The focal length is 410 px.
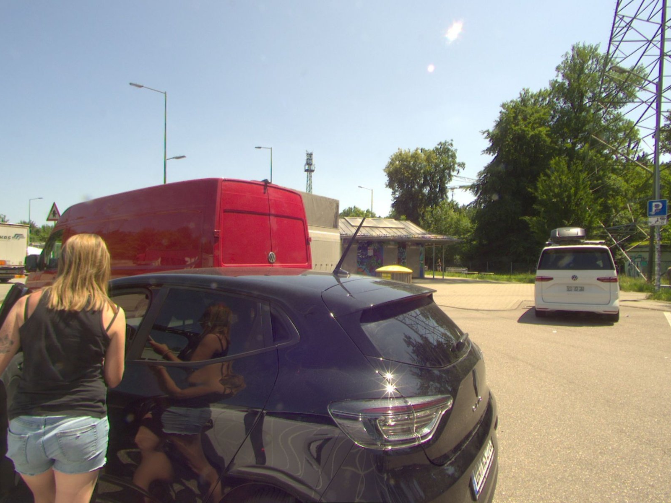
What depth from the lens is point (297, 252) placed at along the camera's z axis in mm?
5985

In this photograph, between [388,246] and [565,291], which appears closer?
[565,291]

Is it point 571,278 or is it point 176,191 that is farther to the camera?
point 571,278

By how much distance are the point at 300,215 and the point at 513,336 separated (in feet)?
16.5

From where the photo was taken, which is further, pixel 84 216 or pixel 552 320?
pixel 552 320

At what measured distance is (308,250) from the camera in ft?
20.4

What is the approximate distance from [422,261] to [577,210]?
12.2 meters

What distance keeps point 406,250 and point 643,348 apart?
23.2 metres

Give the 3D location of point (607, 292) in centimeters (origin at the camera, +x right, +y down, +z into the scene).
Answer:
(637, 93, 957)

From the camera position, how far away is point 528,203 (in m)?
51.8

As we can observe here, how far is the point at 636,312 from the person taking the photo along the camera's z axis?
12.0 meters

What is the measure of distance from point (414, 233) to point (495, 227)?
25.9 m

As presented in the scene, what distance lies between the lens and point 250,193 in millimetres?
5347

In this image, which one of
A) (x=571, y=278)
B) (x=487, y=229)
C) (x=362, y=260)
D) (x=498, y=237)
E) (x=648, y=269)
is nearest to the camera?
(x=571, y=278)

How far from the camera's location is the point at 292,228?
5.95m

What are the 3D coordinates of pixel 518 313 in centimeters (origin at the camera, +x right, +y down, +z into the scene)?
(537, 175, 1194)

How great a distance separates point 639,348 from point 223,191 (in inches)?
287

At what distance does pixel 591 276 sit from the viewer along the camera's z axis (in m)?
9.70

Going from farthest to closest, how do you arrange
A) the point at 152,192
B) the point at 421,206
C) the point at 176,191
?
the point at 421,206, the point at 152,192, the point at 176,191

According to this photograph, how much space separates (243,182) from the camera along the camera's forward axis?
5.35 m

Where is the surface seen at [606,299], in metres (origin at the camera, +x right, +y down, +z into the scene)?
(6.36, 1.07, 9.56)

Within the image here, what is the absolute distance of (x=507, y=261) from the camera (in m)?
52.0

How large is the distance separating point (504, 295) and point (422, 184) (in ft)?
158
